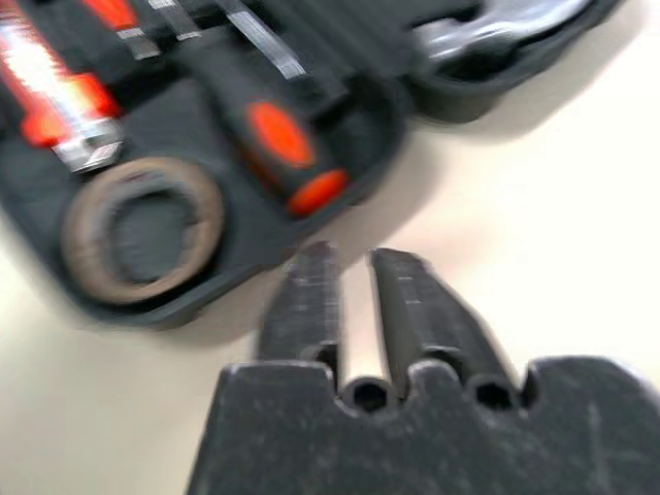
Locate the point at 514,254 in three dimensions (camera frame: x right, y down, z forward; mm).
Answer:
(73, 4, 159)

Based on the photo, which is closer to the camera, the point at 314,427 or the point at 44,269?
the point at 314,427

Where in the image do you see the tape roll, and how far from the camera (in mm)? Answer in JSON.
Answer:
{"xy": [139, 232], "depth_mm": 152}

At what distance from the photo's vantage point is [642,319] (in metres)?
0.152

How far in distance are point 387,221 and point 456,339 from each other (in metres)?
0.100

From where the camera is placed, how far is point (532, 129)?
17.4 centimetres

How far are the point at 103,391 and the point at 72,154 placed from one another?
92mm

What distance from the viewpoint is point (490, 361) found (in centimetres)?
6.8

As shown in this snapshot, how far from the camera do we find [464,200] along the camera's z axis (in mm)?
165

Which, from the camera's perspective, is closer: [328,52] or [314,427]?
[314,427]

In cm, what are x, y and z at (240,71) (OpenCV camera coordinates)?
(-3.4, -7.1, 16.7)

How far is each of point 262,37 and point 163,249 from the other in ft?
0.335

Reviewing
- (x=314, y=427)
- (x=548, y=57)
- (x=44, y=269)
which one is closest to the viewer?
(x=314, y=427)

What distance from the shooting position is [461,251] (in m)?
0.160

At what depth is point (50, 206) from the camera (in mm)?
150

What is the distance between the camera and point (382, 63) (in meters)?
0.160

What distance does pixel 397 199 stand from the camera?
0.169 metres

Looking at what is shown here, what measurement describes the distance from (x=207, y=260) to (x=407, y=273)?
79mm
